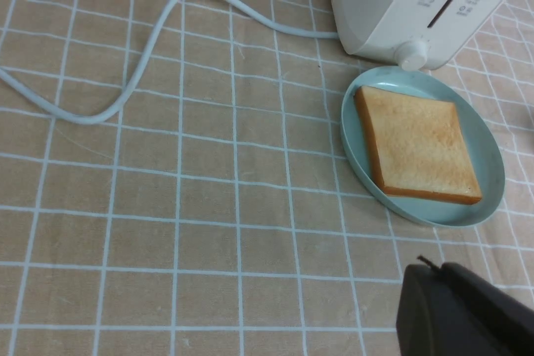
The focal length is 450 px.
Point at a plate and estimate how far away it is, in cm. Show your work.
Position in the image: (490, 163)
Endpoints: (347, 89), (495, 210)
Apparent size = √((495 − 347)² + (210 − 89)²) = 191 px
True size ≈ 18.3 cm
Distance from the camera = focal length × true size ÷ apparent size = 450 × 18.3 ÷ 191 = 43.1 cm
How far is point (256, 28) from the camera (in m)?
0.468
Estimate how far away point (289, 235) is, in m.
0.379
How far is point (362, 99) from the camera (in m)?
0.438
